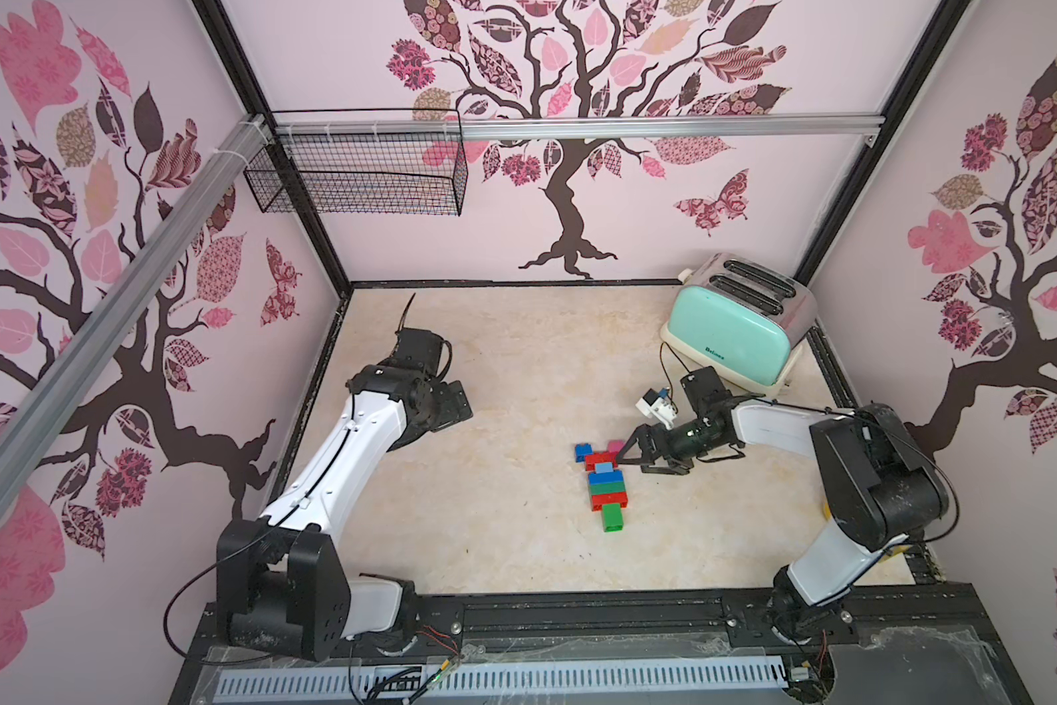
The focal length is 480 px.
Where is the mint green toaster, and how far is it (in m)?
(748, 323), 0.922 m
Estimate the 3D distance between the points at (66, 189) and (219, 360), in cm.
31.8
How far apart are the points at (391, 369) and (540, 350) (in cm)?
53.3
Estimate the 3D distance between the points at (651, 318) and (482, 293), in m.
0.429
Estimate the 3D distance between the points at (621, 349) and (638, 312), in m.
0.122
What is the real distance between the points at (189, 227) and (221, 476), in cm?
42.1
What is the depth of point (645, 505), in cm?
88.3
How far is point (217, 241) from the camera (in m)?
0.811
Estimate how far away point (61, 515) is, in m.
0.553
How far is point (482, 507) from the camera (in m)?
0.891
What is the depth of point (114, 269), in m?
0.618
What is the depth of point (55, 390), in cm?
51.8
